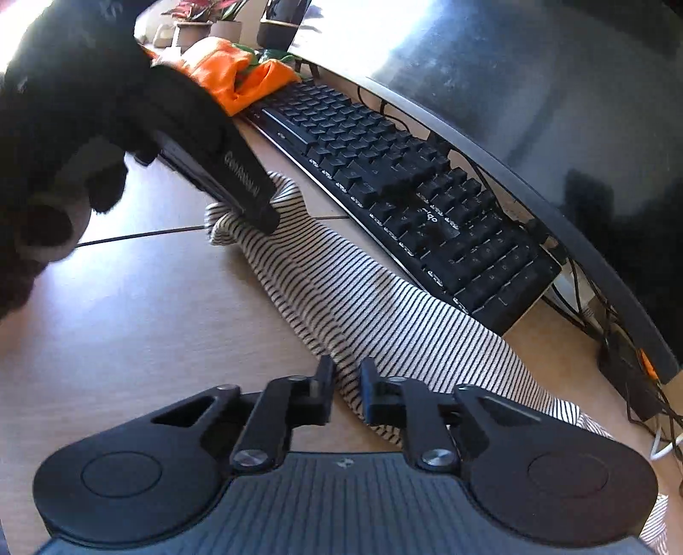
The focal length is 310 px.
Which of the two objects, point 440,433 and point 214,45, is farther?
point 214,45

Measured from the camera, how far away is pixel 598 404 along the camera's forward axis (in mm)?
202

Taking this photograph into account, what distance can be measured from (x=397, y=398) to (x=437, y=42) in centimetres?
32.2

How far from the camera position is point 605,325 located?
26.0 cm

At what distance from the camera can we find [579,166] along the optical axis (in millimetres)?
167

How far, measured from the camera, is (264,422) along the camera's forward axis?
69 mm

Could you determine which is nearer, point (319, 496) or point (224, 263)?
point (319, 496)

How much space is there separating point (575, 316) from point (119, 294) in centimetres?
38.6

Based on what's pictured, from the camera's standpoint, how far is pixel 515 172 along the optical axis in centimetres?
21.1

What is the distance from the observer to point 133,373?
122mm

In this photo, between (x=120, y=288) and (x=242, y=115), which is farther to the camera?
(x=242, y=115)

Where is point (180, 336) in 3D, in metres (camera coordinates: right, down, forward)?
(-0.083, 0.024, 0.145)

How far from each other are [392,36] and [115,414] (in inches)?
16.27

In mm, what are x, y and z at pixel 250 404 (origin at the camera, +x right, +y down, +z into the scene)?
(-26, 33, 82)

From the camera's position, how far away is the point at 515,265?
212 millimetres

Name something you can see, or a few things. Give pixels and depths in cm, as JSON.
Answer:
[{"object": "wide monitor", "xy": [533, 106], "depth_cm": 18.5}, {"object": "black keyboard", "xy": [396, 192], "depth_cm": 24.6}]

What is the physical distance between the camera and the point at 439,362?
0.150 meters

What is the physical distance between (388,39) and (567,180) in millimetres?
257
